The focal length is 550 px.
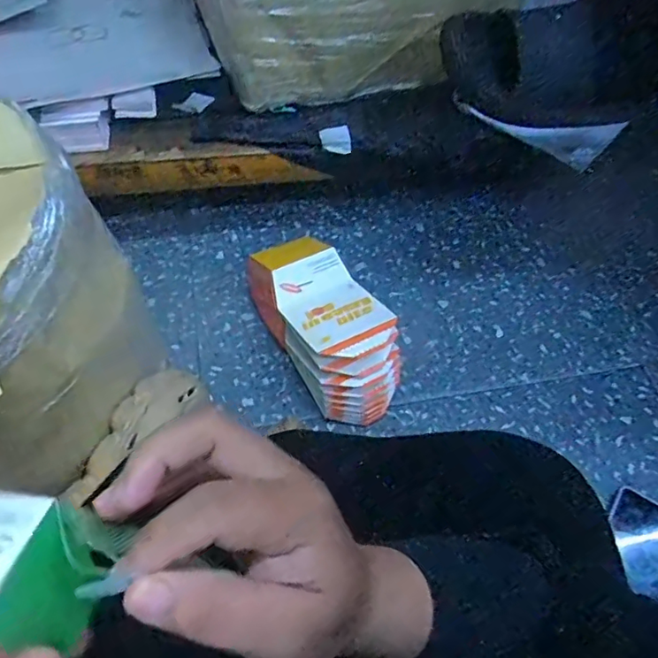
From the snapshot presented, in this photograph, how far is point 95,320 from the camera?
1.656ft

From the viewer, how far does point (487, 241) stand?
79.9 cm

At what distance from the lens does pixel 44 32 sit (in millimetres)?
700

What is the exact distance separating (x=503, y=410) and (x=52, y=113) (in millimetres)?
645

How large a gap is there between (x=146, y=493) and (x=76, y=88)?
61.8 cm

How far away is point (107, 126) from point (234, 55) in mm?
180

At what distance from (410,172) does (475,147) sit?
10.4cm

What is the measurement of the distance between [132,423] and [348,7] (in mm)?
523

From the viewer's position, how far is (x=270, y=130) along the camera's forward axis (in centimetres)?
76.6

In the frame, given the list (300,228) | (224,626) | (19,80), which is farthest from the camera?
(300,228)

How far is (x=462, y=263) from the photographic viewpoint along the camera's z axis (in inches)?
31.05

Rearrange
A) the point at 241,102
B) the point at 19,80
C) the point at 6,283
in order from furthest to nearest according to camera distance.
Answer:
the point at 241,102 → the point at 19,80 → the point at 6,283

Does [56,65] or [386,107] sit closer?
[56,65]

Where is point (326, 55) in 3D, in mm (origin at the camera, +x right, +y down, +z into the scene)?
(-3, -340, 686)

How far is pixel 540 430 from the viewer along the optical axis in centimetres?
66.2

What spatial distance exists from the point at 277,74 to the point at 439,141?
0.774ft

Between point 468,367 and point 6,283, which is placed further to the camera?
point 468,367

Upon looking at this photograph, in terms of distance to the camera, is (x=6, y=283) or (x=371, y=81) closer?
(x=6, y=283)

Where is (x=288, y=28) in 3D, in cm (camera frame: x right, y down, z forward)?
(-4.8, -35.6, 65.4)

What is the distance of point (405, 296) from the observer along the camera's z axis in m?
0.764

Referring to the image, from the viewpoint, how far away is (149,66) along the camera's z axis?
683 mm

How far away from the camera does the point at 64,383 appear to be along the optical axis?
461mm

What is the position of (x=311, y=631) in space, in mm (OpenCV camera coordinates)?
(-6, 99, 182)
